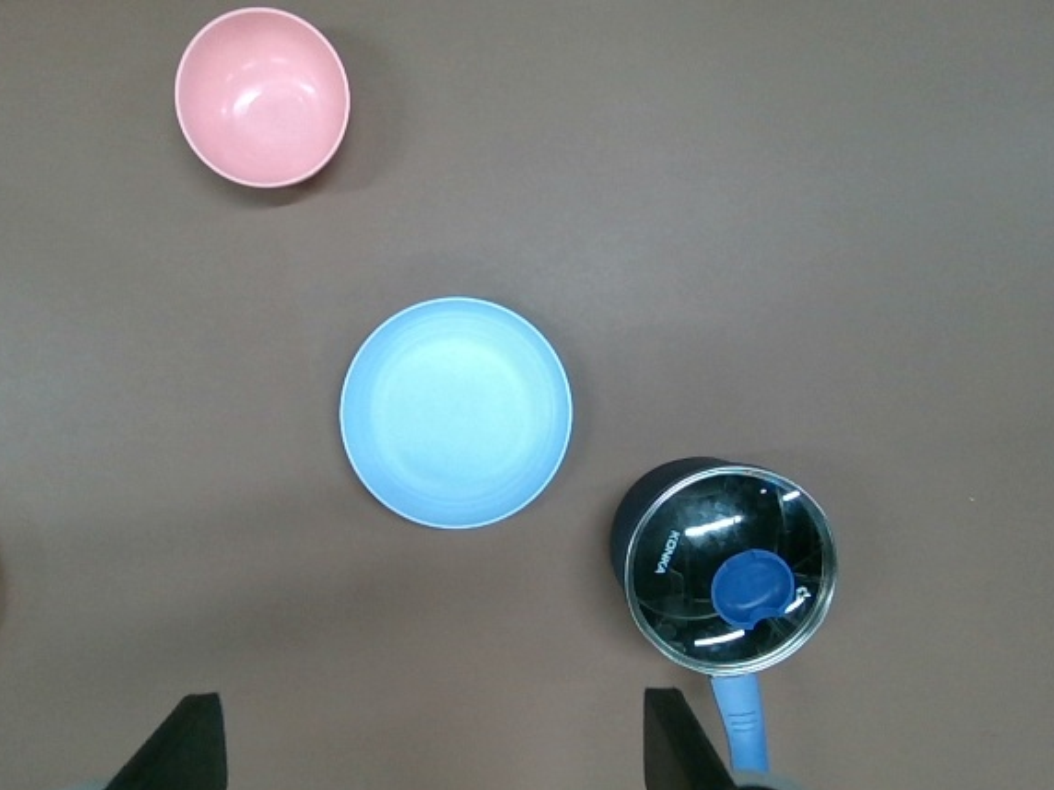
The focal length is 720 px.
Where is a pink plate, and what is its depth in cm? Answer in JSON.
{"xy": [262, 91], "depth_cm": 59.7}
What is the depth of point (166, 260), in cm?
62.0
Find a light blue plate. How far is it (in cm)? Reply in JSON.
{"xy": [454, 415], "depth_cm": 63.8}
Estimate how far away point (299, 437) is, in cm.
64.1
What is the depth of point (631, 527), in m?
0.591
